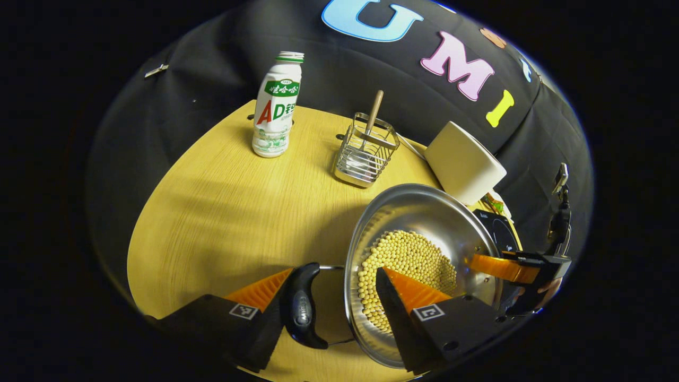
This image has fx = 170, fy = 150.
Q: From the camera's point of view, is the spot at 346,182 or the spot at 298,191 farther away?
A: the spot at 346,182
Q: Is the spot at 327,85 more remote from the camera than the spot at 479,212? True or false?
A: true
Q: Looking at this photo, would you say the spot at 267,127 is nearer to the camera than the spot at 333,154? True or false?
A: true
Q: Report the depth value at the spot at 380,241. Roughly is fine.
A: 22cm
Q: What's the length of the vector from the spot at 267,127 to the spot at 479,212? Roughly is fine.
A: 45cm
